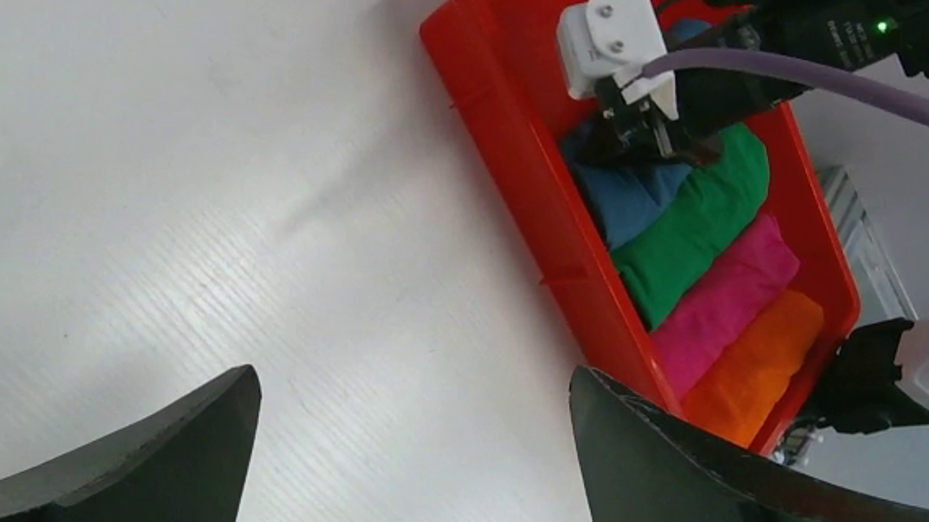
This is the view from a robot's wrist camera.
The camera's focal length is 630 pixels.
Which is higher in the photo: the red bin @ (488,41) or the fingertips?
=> the red bin @ (488,41)
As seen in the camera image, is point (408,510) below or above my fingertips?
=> below
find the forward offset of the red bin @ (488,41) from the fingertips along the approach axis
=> approx. 28.8 cm
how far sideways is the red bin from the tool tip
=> right by 4.3 cm
